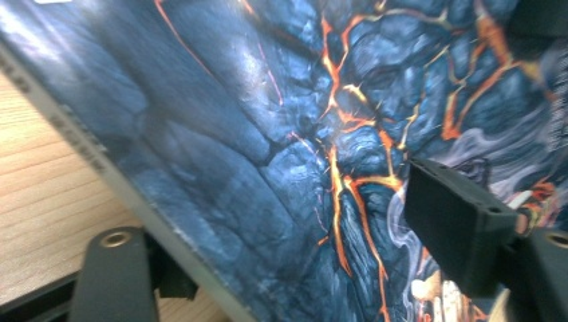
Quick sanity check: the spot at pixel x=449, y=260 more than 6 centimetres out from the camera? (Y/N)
Y
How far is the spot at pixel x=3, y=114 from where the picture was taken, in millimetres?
about 149 millimetres
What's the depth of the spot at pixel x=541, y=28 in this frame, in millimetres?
about 95 millimetres
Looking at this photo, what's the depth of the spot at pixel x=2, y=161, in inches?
about 5.3 inches
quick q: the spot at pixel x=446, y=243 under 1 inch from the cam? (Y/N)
N
